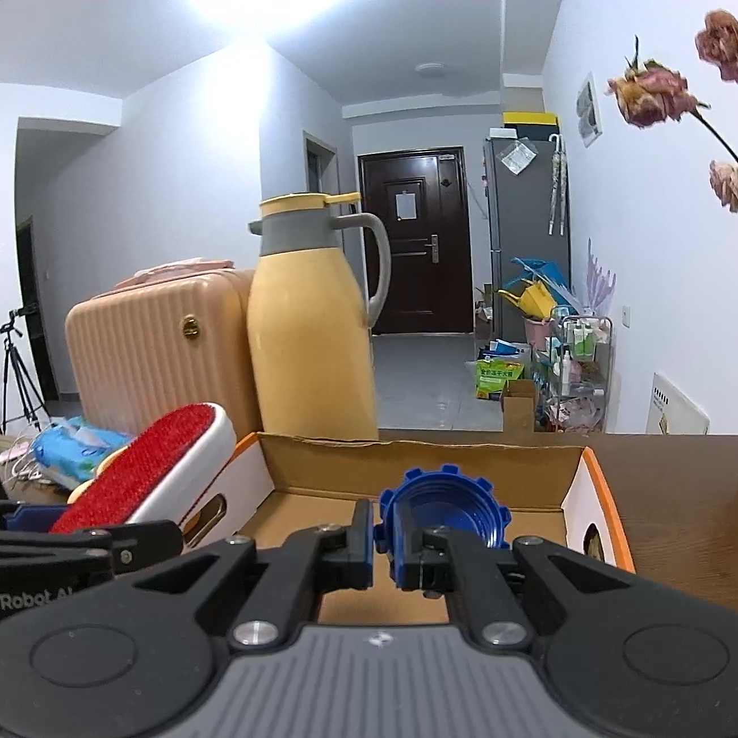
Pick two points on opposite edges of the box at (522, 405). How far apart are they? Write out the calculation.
Actual size ≈ 18.4 cm
Edge pixels: (501, 405), (537, 405)
Size in the image = 537 - 501 = 36 px
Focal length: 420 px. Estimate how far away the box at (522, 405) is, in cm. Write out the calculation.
Depth = focal length * actual size / size in the image = 420 * 18.4 / 36 = 214.7 cm
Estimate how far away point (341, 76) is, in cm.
298.0
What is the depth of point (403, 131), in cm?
393.5
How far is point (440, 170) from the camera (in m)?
4.051
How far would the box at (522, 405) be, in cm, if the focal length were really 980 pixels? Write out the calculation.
Depth = focal length * actual size / size in the image = 980 * 18.4 / 36 = 500.9 cm
